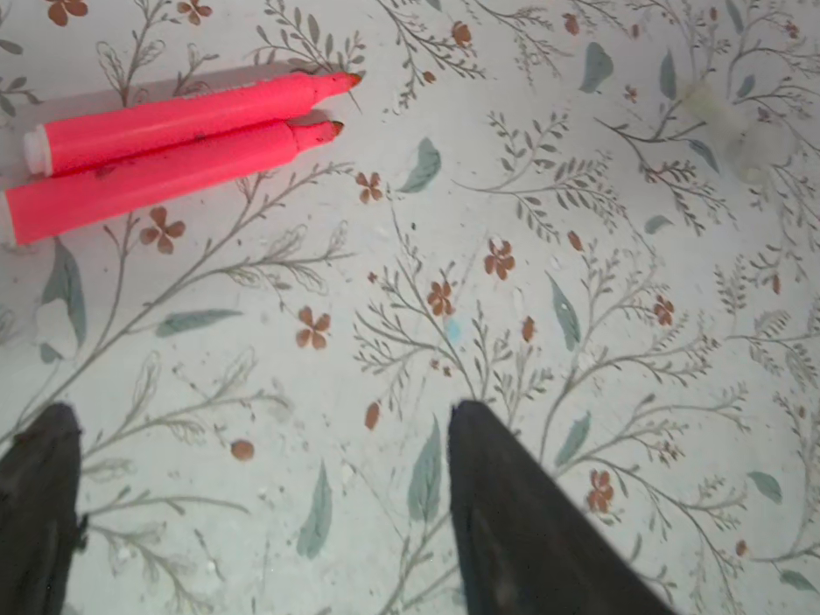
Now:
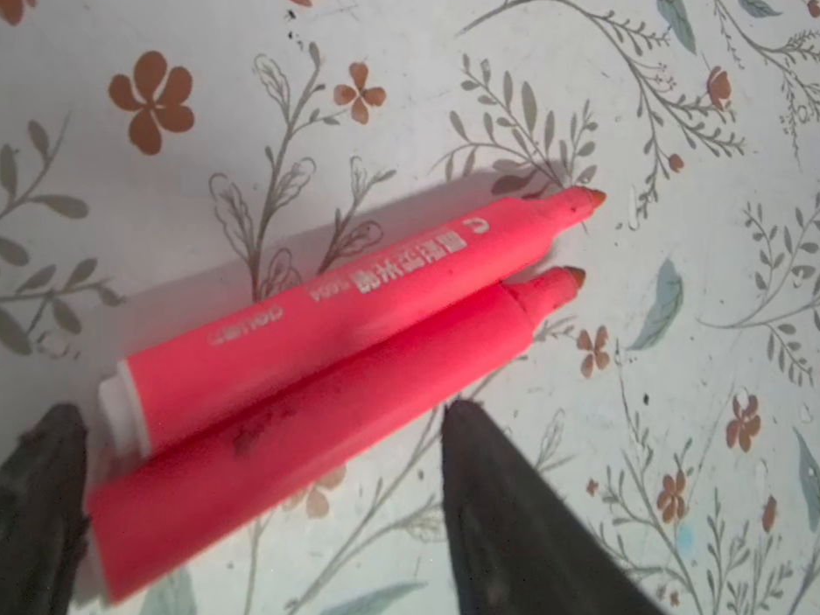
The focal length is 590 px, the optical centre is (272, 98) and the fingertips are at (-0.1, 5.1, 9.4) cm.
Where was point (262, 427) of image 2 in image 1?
[116, 168]
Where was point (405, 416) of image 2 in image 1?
[211, 181]
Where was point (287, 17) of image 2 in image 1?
out of view
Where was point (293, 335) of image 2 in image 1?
[140, 120]
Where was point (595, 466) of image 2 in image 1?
[374, 264]
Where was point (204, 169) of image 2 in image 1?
[93, 38]
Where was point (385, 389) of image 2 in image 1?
[198, 164]
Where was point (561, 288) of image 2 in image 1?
[323, 129]
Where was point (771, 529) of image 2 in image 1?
[530, 341]
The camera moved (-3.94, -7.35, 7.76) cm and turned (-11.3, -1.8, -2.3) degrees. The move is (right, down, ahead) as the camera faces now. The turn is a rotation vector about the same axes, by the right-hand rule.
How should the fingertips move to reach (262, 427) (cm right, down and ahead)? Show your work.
Match in image 1: (116, 168)
Lens distortion: small
Corrected for the turn = (116, 168) rotated by (11.3, 1.8, 2.3) degrees = (136, 45)
Parallax in y = 45 - 427 = -382 px
Pixels from centre = 45 - 98 = -53 px
Depth = (focal length × move down - pixels from centre × move ahead) / parallax = (590 × (-7.35) - (-53) × 7.76) / (-382) = (-4336.5 - (-411.28)) / (-382) = -3925.22 / (-382) = 10.3 cm
Right of the camera ≈ -0.1 cm
Down from the camera ≈ 5.4 cm
From the fingertips = (right, down, depth) - fingertips = (-0.1, 5.4, 10.3) - (-0.1, 5.1, 9.4) = (0.0, 0.3, 0.9) cm
Would closing now pinch that exact spot? maybe
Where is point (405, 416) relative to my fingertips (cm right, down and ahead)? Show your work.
Match in image 1: (211, 181)
Lens distortion: small
Corrected for the turn = (211, 181) rotated by (11.3, 1.8, 2.3) degrees = (229, 62)
Parallax in y = 62 - 416 = -354 px
Pixels from centre = 62 - 98 = -36 px
Depth = (focal length × move down - pixels from centre × move ahead) / parallax = (590 × (-7.35) - (-36) × 7.76) / (-354) = (-4336.5 - (-279.36)) / (-354) = -4057.14 / (-354) = 11.5 cm
Right of the camera ≈ 2.6 cm
Down from the camera ≈ 5.8 cm
From the fingertips = (right, down, depth) - fingertips = (2.6, 5.8, 11.5) - (-0.1, 5.1, 9.4) = (2.7, 0.7, 2.1) cm
Would closing now pinch that exact spot? no
